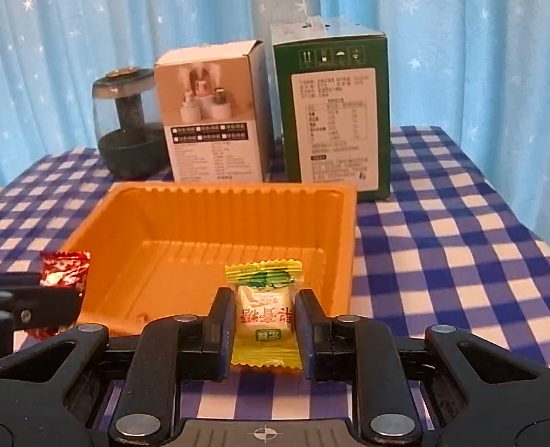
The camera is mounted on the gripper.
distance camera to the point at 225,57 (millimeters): 524
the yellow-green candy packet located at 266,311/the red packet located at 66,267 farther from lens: red packet
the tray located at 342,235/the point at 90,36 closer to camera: tray located at 342,235
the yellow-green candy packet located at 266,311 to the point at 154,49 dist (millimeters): 854
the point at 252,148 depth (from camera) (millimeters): 584
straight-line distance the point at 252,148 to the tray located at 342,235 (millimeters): 260
